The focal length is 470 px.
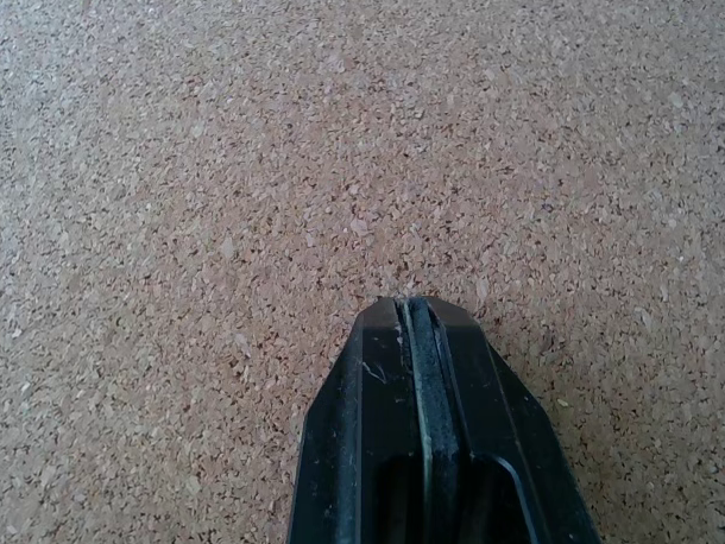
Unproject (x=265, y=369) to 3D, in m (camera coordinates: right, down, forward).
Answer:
(-0.022, 0.022, 0.105)

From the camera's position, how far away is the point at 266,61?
139 mm

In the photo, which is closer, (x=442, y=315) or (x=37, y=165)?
(x=442, y=315)

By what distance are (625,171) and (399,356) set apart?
0.081 meters

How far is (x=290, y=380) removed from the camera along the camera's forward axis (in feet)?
0.341

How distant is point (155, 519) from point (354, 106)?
11.1 cm

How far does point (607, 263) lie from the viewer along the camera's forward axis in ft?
0.349

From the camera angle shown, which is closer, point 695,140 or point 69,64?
point 695,140

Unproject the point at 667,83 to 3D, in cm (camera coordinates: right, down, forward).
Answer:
(8.0, -5.0, 12.2)

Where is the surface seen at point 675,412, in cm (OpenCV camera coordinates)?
(6.4, 2.9, 9.4)

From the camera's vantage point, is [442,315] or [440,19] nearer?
[442,315]

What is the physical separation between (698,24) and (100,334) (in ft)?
0.580

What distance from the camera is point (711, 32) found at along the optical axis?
0.126 metres

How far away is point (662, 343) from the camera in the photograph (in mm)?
99

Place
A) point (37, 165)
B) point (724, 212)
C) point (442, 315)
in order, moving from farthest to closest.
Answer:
point (37, 165) → point (724, 212) → point (442, 315)

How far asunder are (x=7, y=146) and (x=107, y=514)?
0.110 metres

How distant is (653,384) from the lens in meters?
0.096

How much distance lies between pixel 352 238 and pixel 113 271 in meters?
0.061

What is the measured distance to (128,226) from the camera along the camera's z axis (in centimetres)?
12.3

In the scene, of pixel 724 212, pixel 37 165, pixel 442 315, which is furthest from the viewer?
pixel 37 165

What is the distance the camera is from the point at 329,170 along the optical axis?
12.3 centimetres

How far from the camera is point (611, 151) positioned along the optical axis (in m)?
0.116

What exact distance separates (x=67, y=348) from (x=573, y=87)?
145mm
